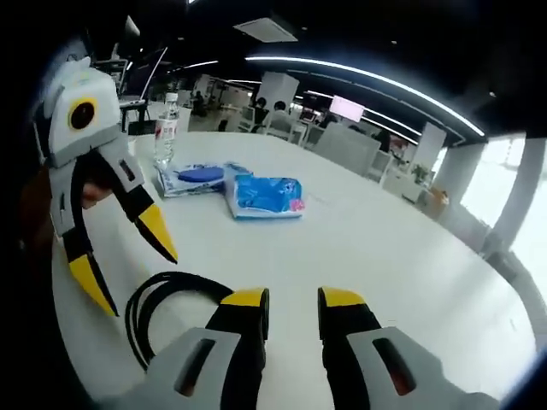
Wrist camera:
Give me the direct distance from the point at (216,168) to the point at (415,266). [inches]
20.8
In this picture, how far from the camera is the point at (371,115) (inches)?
167.1
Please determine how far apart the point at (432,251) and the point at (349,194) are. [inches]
14.1
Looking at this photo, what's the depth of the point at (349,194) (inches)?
23.6
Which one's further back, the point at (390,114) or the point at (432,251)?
point at (390,114)
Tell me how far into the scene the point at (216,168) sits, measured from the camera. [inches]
15.6
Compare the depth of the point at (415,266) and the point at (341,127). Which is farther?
point at (341,127)
